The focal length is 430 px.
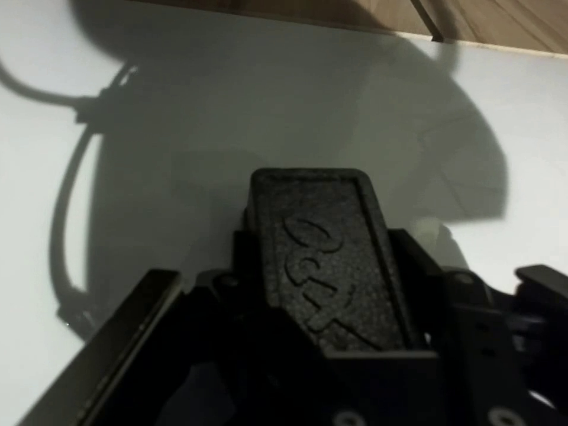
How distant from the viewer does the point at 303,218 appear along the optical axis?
0.159 metres

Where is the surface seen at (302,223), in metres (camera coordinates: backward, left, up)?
(-0.158, -0.006, -0.004)

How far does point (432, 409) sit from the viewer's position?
0.276ft

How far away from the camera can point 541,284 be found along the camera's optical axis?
0.406 ft

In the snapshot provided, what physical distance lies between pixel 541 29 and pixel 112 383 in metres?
0.480

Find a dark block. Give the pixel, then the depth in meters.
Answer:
(317, 236), 0.155 meters

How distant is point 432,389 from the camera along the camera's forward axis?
0.292ft

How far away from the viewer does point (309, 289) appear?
0.460ft

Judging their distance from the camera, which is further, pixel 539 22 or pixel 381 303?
pixel 539 22

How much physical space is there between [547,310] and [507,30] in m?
0.375

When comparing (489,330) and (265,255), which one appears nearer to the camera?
(489,330)

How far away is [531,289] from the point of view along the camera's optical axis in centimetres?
12.4

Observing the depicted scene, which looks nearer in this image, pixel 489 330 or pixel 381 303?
pixel 489 330

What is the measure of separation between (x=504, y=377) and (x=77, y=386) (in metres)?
0.080

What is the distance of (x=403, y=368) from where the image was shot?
95mm

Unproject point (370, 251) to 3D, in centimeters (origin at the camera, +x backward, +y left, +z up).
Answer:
(-15.4, -2.9, -1.3)

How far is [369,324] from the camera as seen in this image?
0.438 feet

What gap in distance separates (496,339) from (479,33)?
38.2 centimetres
